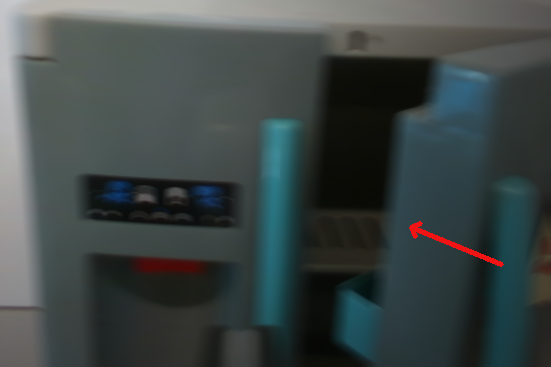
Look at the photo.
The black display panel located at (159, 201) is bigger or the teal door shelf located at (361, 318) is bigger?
The black display panel.
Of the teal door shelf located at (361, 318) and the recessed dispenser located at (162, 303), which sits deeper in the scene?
The recessed dispenser.
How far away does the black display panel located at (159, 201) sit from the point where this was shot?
33.4 cm.
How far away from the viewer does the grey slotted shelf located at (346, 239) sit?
45.9 cm.
